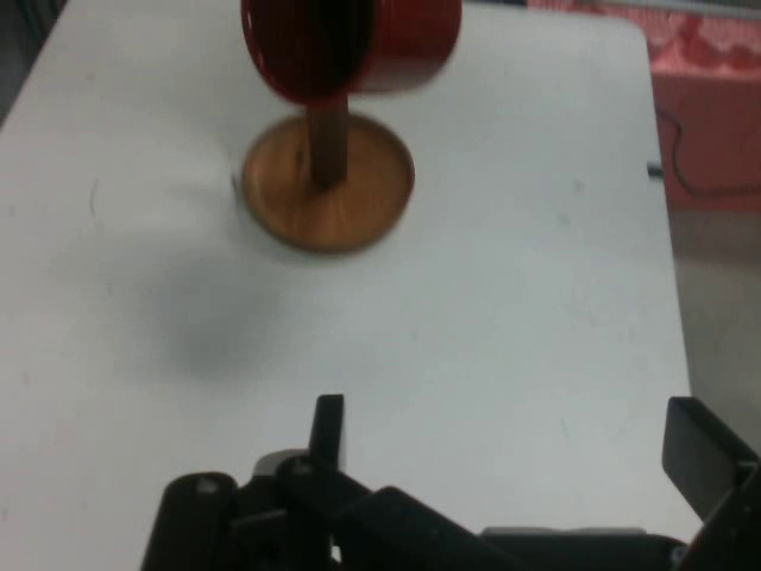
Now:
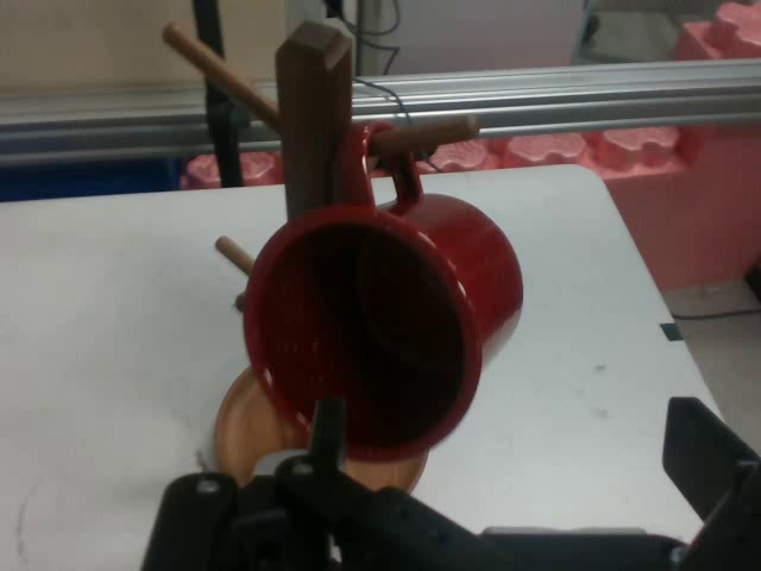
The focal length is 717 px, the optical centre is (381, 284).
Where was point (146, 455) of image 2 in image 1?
[193, 169]
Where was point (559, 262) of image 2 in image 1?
[576, 101]
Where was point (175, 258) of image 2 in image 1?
hidden
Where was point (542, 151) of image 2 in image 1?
hidden
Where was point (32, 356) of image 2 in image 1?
[126, 85]
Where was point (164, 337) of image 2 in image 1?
[227, 93]
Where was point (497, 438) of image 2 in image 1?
[467, 217]
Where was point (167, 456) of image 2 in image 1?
[208, 173]
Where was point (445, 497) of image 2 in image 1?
[410, 247]
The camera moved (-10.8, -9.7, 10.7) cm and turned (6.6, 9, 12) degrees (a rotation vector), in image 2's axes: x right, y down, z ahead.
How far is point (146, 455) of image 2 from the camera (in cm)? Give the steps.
In image 1: (193, 169)
Lens distortion: small
With the camera's turn undone = (193, 169) rotated by (-6.6, -9, -12) degrees = (57, 304)
Parallax in y = 304 - 455 = -151 px
Pixels from centre = 304 - 284 = 20 px
Depth = (focal length * move down - pixels from centre * move ahead) / parallax = (717 * (-9.7) - 20 * 10.7) / (-151) = (-6954.9 - 214) / (-151) = -7168.9 / (-151) = 47.5 cm
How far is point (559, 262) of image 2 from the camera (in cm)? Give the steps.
In image 1: (576, 101)
Lens distortion: small
With the camera's turn undone = (576, 101) rotated by (-6.6, -9, -12) degrees = (425, 167)
Parallax in x = 425 - 559 = -134 px
Pixels from centre = 425 - 381 = 44 px
Depth = (focal length * move right - pixels from centre * move ahead) / parallax = (717 * (-10.8) - 44 * 10.7) / (-134) = (-7743.6 - 470.8) / (-134) = -8214.4 / (-134) = 61.3 cm
